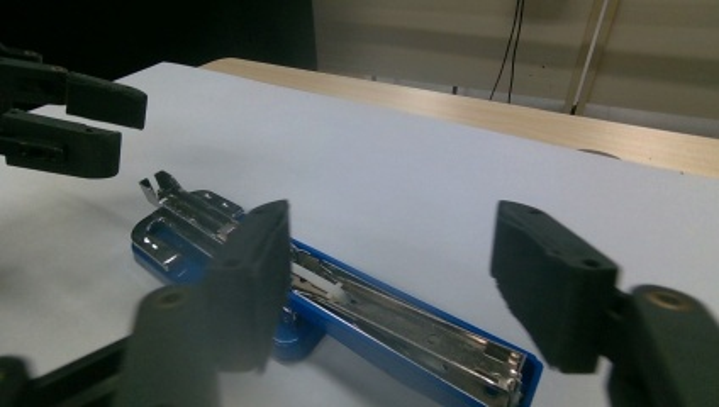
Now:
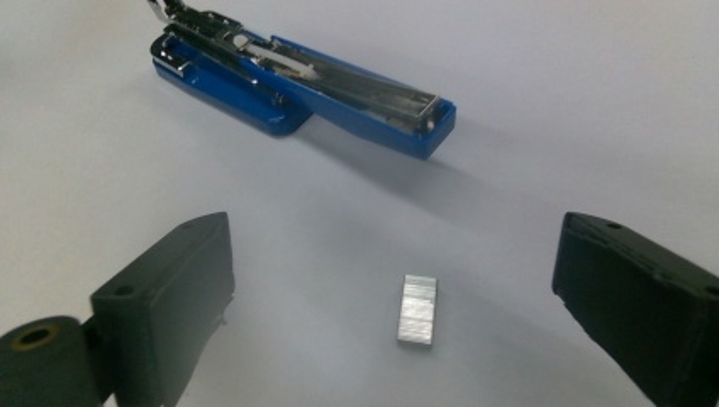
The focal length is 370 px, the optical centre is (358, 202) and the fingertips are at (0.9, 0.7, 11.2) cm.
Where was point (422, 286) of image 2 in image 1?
out of view
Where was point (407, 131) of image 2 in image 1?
[490, 405]
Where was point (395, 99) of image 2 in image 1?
[462, 349]
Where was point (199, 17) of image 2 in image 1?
[195, 202]
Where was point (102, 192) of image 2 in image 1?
out of view
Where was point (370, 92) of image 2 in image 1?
[424, 333]
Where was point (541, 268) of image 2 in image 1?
out of view
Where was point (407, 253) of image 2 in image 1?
out of view
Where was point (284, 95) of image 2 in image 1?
[297, 312]
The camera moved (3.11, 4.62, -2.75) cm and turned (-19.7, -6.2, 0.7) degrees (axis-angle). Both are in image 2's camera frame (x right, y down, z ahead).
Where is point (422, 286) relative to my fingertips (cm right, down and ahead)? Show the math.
In image 1: out of view, so can't triangulate
Depth by eye ≈ 13.8 cm
Right of the camera = (x − centre x) × depth ÷ focal length = (422 − 358) × 13.8 ÷ 370 = 2.4 cm
Down from the camera = (y − centre y) × depth ÷ focal length = (286 − 202) × 13.8 ÷ 370 = 3.1 cm
Offset = (right, down, depth) − fingertips = (2.4, 3.1, 13.8) − (0.9, 0.7, 11.2) = (1.5, 2.4, 2.6) cm
Between the fingers? no
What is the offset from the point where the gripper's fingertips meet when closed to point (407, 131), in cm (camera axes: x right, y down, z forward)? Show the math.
In image 1: (490, 405)
Lens distortion: small
Corrected for the turn = (490, 405) rotated by (19.7, 6.2, -0.7) degrees = (521, 264)
Disparity in y = 264 − 131 = 133 px
Pixels from centre = 264 − 202 = 62 px
Depth = (focal length × move down − pixels from centre × move ahead) ÷ disparity = (370 × 4.62 − 62 × (-2.75)) ÷ 133 = (1709.4 − (-170.5)) ÷ 133 = 1879.9 ÷ 133 = 14.1 cm
Right of the camera = (x − centre x) × depth ÷ focal length = (407 − 358) × 14.1 ÷ 370 = 1.9 cm
Down from the camera = (y − centre y) × depth ÷ focal length = (131 − 202) × 14.1 ÷ 370 = -2.7 cm
Offset = (right, down, depth) − fingertips = (1.9, -2.7, 14.1) − (0.9, 0.7, 11.2) = (1.0, -3.4, 2.9) cm
Between the fingers? no
